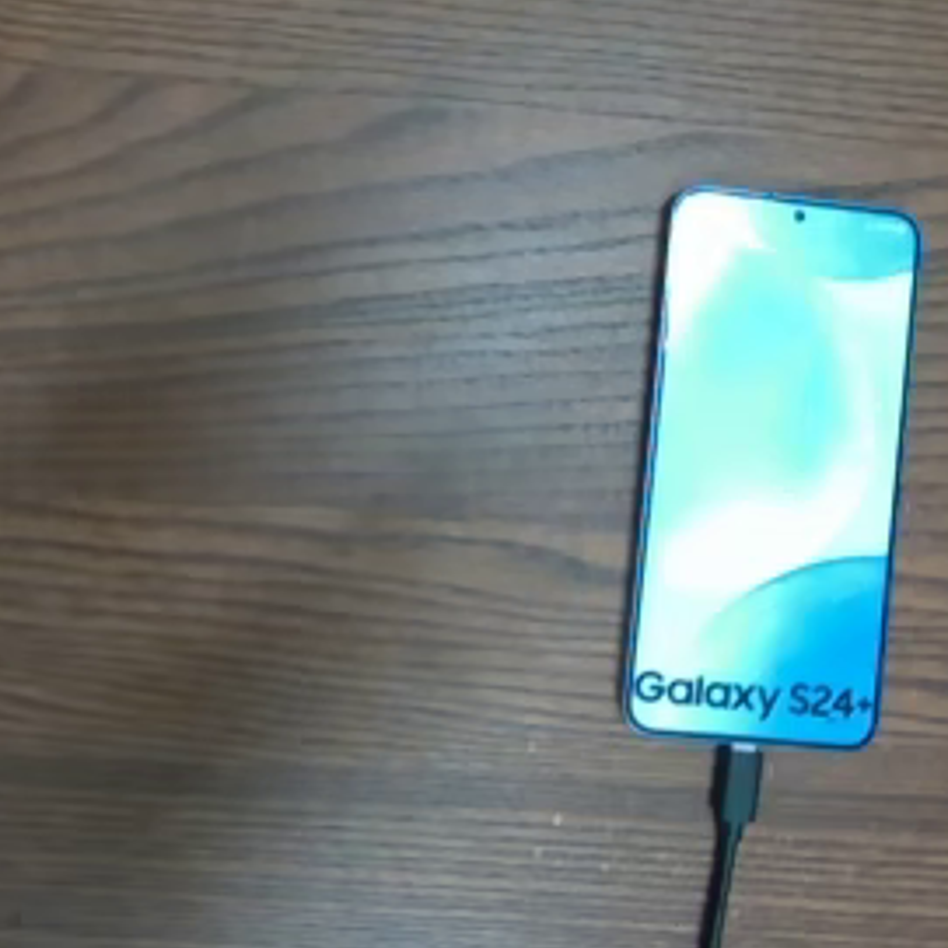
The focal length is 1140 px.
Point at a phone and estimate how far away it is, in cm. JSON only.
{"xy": [788, 274], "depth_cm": 32.9}
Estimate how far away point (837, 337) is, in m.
0.330
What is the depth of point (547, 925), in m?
0.326
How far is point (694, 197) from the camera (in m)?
0.328
